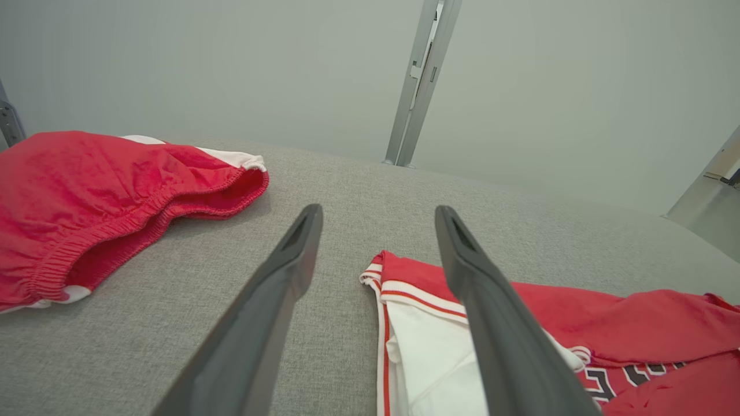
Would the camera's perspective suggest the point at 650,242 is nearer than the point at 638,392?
No

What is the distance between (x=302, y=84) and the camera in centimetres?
69.6

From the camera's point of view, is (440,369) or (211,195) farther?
(211,195)

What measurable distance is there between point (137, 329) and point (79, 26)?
0.81 meters

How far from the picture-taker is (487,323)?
0.07 meters

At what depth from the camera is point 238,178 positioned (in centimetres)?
26.6

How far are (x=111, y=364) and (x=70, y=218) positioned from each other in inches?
4.20

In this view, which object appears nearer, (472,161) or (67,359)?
(67,359)

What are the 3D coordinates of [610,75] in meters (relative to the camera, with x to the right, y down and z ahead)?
(0.623, -0.319, 0.702)

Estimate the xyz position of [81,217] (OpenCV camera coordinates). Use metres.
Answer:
(-0.209, 0.014, 0.195)

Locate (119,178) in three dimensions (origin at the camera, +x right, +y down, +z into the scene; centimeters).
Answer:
(-20.4, -1.7, 22.3)

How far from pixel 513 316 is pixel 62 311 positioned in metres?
0.27

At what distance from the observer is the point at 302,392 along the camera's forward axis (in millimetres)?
171

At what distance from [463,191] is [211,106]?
0.66m

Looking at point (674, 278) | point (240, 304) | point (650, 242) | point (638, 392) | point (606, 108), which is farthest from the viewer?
point (606, 108)

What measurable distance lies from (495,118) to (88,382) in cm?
85.0

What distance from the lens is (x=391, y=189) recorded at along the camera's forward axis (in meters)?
0.39

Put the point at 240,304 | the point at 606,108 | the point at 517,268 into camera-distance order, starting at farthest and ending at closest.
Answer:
1. the point at 606,108
2. the point at 517,268
3. the point at 240,304

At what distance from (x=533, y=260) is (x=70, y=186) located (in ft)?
1.42

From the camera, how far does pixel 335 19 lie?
0.62 meters

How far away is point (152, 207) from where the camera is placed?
22.5 cm

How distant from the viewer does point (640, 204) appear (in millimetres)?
924

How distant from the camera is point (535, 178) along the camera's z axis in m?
0.86
